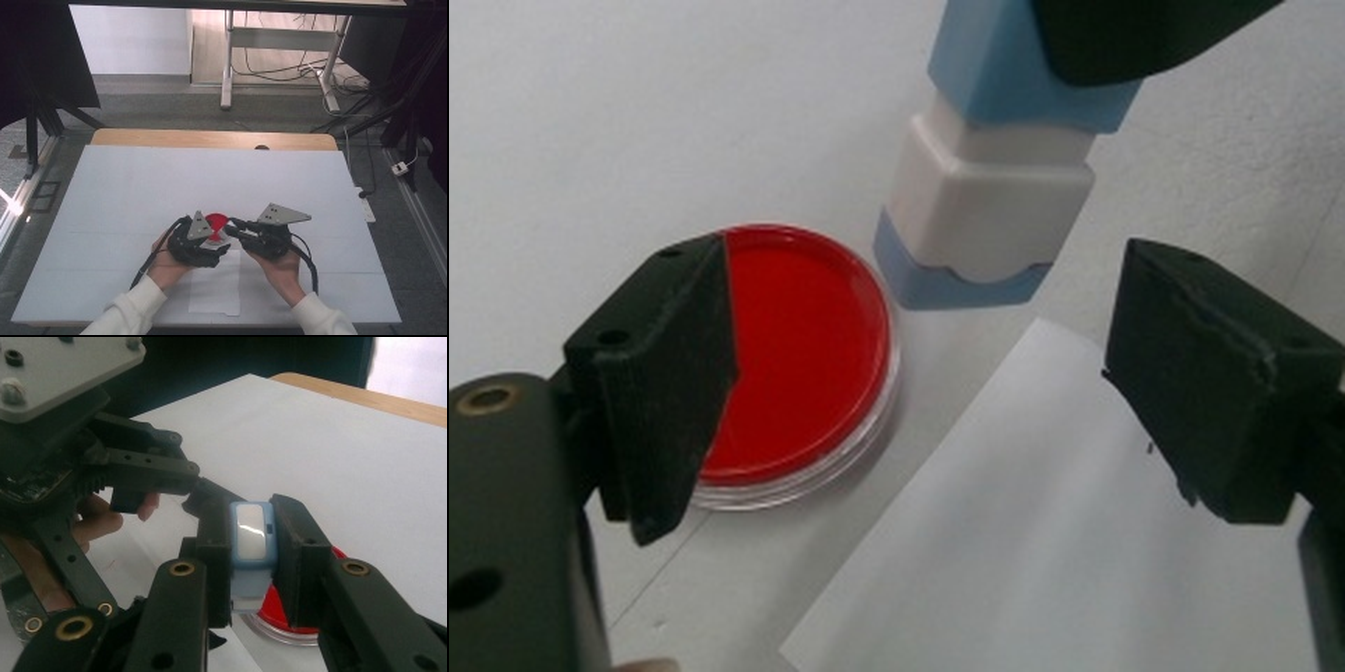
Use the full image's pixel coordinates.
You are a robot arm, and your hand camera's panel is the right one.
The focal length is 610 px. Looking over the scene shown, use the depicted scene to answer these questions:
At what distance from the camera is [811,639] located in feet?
0.433

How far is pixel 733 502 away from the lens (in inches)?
5.75

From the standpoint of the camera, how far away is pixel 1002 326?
0.172 meters

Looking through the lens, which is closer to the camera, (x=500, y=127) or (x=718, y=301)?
(x=718, y=301)

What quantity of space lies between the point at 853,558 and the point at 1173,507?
0.249 ft

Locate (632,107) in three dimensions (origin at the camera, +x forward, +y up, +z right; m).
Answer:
(0.229, 0.087, -0.101)

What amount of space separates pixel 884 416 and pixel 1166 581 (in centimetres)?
7.5

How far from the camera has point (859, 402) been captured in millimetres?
146

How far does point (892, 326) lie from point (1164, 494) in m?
0.078

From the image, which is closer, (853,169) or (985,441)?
(985,441)

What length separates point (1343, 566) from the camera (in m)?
0.066

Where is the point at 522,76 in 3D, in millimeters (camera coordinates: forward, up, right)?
(242, 105, -152)

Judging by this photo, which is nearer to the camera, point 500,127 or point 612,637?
point 612,637

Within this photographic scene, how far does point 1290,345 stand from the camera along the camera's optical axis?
7.4 cm

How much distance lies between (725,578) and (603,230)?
12.1 centimetres

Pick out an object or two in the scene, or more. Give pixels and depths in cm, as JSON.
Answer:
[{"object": "red dish", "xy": [801, 353], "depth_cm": 15.5}]

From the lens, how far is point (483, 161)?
0.217 m

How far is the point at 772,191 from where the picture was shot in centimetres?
20.3
